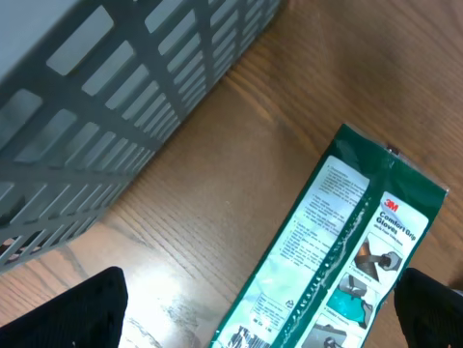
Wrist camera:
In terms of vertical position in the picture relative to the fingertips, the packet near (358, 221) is further up.
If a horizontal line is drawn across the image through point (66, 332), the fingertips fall above it.
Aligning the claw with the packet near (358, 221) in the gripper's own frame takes 104 millimeters right and 116 millimeters down.
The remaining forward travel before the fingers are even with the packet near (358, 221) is 202 millimeters.
